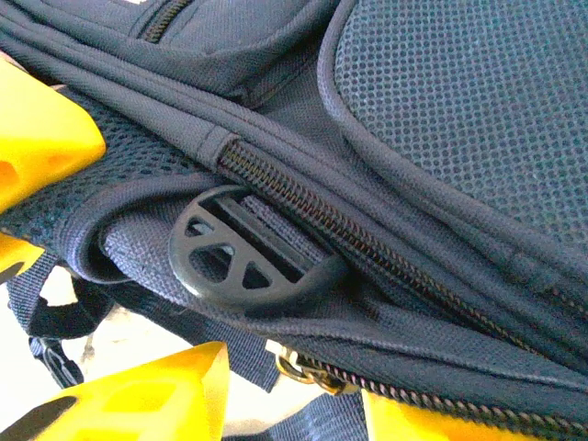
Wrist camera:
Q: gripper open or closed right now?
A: It looks open, with the yellow fingers spread apart.
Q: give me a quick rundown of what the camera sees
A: A close-up of a dark navy fabric bag with mesh panels, zips, webbing straps and a black plastic buckle. Yellow gripper parts show at the left and bottom edges, and there's a pale surface underneath.
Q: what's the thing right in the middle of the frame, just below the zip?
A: A black plastic strap buckle
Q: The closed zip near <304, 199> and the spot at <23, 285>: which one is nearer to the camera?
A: The closed zip near <304, 199>
